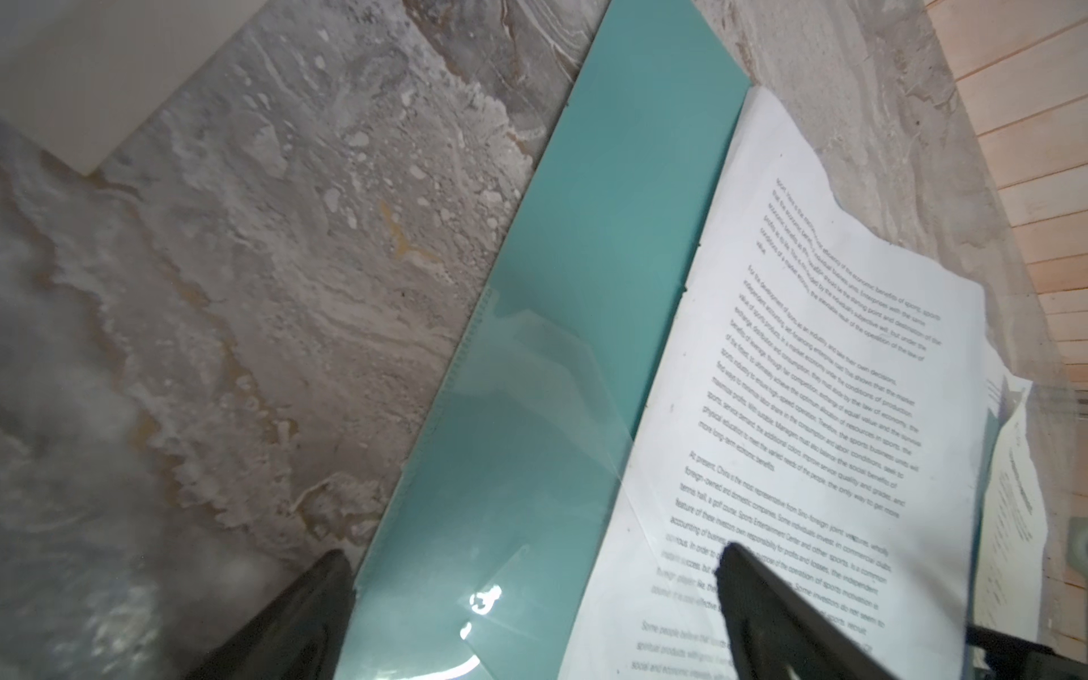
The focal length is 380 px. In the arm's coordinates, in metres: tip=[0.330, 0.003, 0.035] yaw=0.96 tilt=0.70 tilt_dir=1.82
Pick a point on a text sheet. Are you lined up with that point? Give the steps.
Text sheet: pixel (825, 383)
Spot straight below the gripper: (490, 529)
Error right in the image ≈ 0.196 m
Error up in the image ≈ 0.038 m
Image right, in the arm's axes = (cos(yaw), sin(yaw)) = (cos(0.96), sin(0.96)) = (0.574, 0.819)
Image up, in the arm's axes = (-sin(yaw), cos(yaw)) = (-0.819, 0.574)
Move = error right · image right + error up · image up = 0.196 · (0.574, 0.819) + 0.038 · (-0.819, 0.574) = (0.081, 0.182) m
New position = tip + move = (0.330, 0.003) + (0.081, 0.182) = (0.411, 0.185) m
Distance to move = √(0.081² + 0.182²) = 0.199 m
Lined up (within 0.02 m)? 0.199 ≥ 0.02, so no
